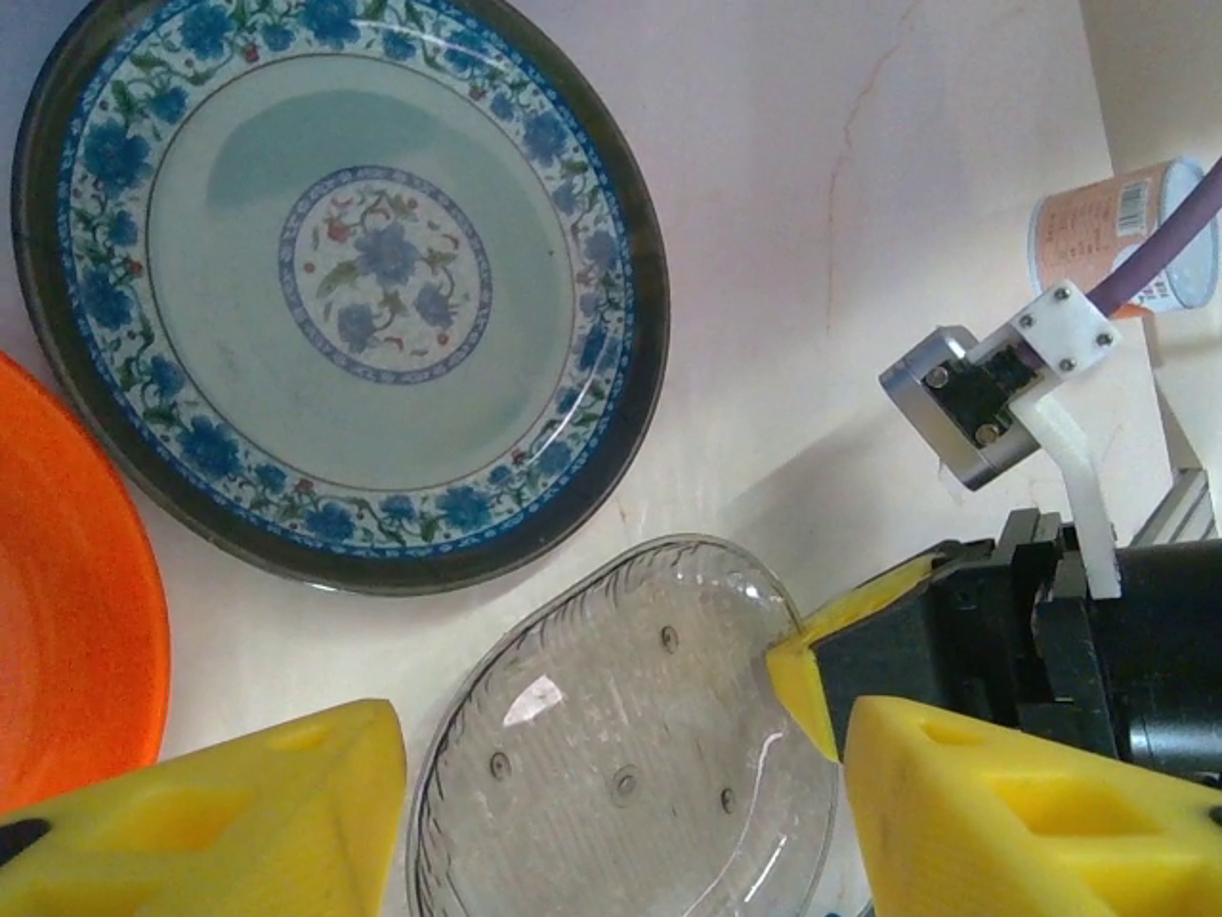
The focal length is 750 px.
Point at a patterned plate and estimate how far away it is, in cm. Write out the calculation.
Location: (350, 304)
Edge pixels: (27, 296), (665, 296)
Apparent size = 665 − 27 = 638 px
True size ≈ 14.9 cm
Depth = focal length × true size ÷ apparent size = 750 × 14.9 ÷ 638 = 17.5 cm
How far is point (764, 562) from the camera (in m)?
0.27
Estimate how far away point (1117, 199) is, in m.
0.37
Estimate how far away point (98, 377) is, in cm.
14.0
